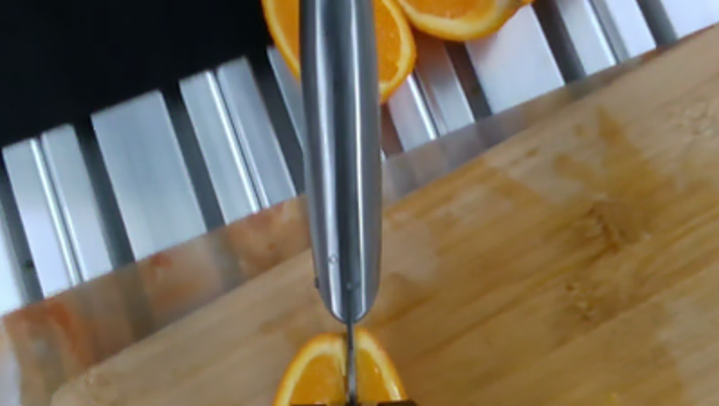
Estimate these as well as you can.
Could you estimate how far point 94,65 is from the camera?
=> It's roughly 35.0 cm from the lens.
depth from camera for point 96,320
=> Approximately 33.1 cm.
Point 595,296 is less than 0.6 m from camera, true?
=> yes
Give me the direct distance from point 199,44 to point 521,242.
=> Around 15.9 cm.
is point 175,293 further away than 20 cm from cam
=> yes
